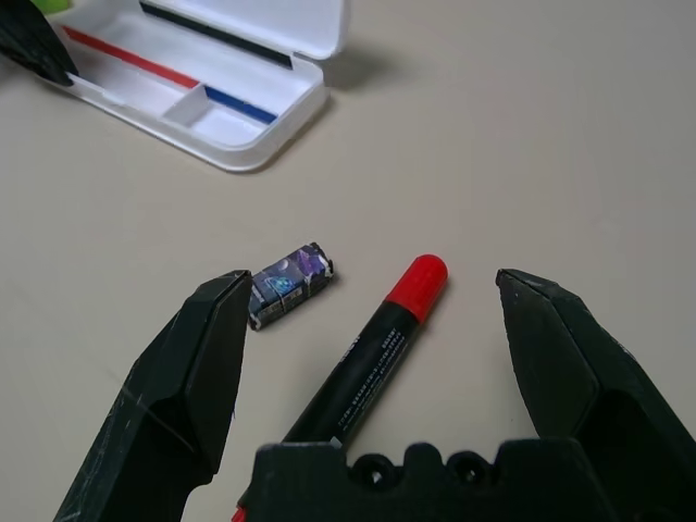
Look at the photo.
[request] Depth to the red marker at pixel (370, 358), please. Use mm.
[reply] 150 mm.
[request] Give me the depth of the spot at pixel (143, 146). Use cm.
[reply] 22.8 cm.
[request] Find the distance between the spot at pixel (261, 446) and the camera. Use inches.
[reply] 5.8 in.
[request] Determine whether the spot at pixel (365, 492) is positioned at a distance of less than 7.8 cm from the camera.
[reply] Yes.
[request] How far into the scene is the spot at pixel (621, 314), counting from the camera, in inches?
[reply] 7.1 in.
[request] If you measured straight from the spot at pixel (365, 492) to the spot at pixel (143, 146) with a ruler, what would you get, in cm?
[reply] 22.3 cm.
